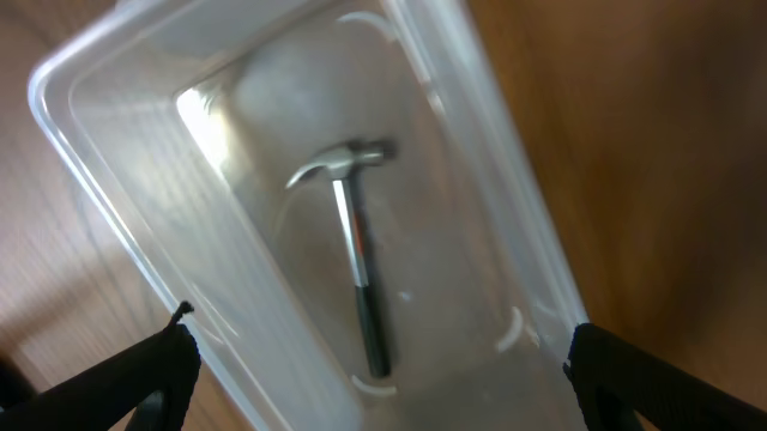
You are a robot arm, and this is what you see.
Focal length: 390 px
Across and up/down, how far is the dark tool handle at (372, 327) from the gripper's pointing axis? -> 7 millimetres left, then 135 millimetres down
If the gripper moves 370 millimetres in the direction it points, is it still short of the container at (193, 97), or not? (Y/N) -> N
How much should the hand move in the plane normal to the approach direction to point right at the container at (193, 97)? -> 127 millimetres left, then 34 millimetres up
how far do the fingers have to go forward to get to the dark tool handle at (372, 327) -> approximately 167 millimetres
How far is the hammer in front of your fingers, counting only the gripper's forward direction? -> approximately 190 millimetres
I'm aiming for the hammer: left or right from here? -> left
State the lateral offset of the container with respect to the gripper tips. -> 127 millimetres left
